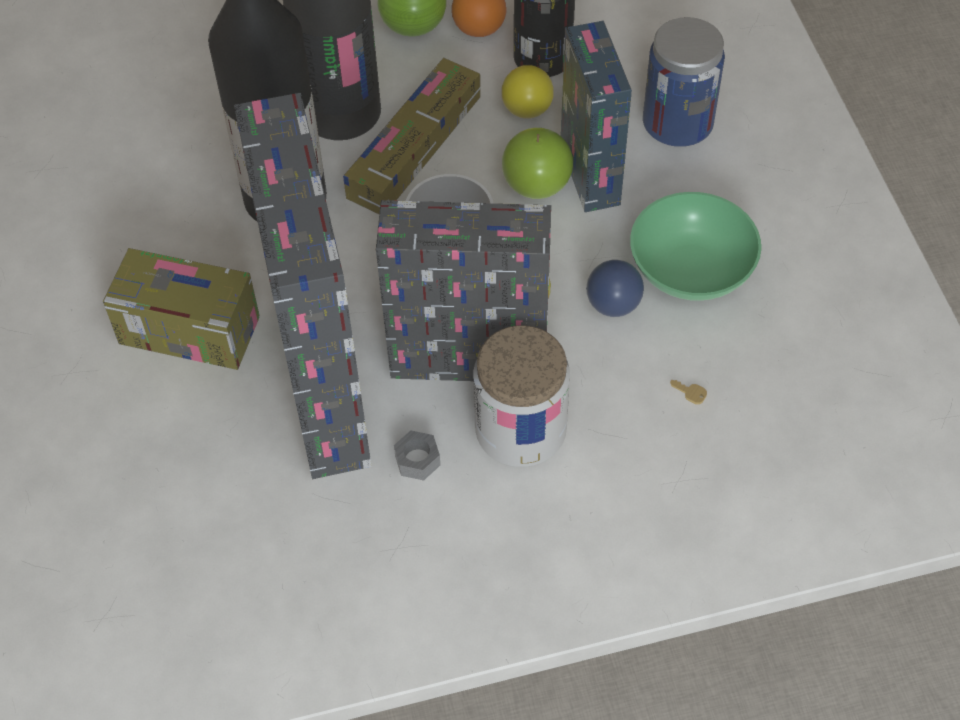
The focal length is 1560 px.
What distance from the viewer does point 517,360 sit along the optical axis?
4.538 ft

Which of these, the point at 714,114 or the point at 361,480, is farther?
the point at 714,114

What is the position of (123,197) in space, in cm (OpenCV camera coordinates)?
(-37.6, -17.2, 164.6)

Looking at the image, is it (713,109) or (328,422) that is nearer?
(328,422)

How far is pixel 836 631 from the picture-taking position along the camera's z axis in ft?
7.71

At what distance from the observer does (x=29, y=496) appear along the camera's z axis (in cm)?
145.1

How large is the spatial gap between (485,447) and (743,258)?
0.34m

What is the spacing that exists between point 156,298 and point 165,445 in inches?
5.50

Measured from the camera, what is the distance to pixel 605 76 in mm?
1494

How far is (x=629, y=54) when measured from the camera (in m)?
1.75

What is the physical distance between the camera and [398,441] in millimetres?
1454

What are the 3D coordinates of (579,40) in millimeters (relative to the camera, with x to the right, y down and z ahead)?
(97, -312, 1520)

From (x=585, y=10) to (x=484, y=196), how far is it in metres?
0.38

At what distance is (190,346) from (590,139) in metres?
0.44

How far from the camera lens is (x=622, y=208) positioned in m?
1.63

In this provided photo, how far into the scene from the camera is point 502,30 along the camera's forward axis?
1.77 m

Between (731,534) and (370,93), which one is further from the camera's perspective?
(370,93)

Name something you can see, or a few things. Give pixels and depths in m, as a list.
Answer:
- bowl [695,245]: 1.595 m
- box [595,114]: 1.501 m
